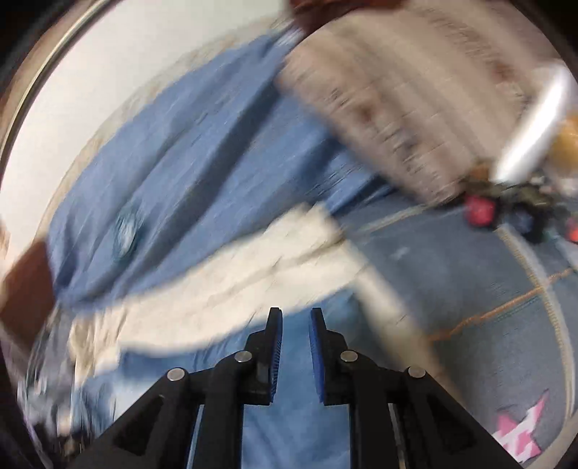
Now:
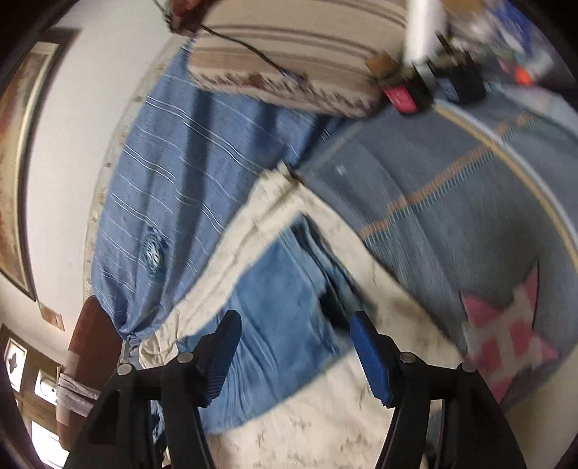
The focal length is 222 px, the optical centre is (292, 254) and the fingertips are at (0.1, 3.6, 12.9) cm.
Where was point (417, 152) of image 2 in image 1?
[484, 269]
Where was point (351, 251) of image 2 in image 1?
[411, 347]
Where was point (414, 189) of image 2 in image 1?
[482, 308]
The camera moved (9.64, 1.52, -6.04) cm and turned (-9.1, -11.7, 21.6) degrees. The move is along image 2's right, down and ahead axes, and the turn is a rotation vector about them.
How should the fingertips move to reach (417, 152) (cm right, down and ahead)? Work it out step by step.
Match in image 1: (484, 269)
Lens distortion: too large to triangulate
Depth ≈ 18.2 cm
Right of the camera ≈ 12.7 cm
Down from the camera ≈ -10.4 cm
From the fingertips = (right, down, depth) - fingertips = (12.7, -10.4, 18.2) - (0.1, 3.6, 12.9) = (12.6, -14.0, 5.3) cm
Is that point where the fingertips would close? no
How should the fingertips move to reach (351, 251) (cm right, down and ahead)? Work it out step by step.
Match in image 1: (411, 347)
Lens distortion: too large to triangulate
Depth ≈ 19.6 cm
Right of the camera = (x - centre x) × depth / focal length = (351 - 292) × 19.6 / 222 = 5.2 cm
Down from the camera = (y - centre y) × depth / focal length = (251 - 254) × 19.6 / 222 = -0.3 cm
From the fingertips = (right, down, depth) - fingertips = (5.2, -0.3, 19.6) - (0.1, 3.6, 12.9) = (5.1, -3.9, 6.7) cm
Is that point where the fingertips would close? no
